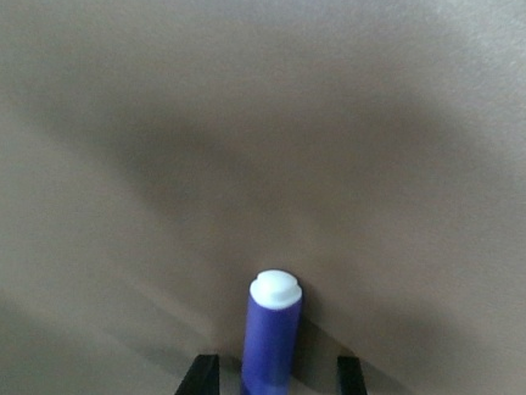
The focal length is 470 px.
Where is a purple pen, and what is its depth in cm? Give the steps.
Position in the image: (274, 334)
Endpoints: (240, 379), (287, 385)
Size in pixels = √((287 − 240)² + (385 − 379)²) = 47 px
True size ≈ 1.5 cm
Distance = focal length × true size / size in pixels = 470 × 1.5 / 47 = 15.0 cm
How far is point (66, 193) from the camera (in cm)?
14.1
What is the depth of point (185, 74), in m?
0.12
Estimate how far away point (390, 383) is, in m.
0.16
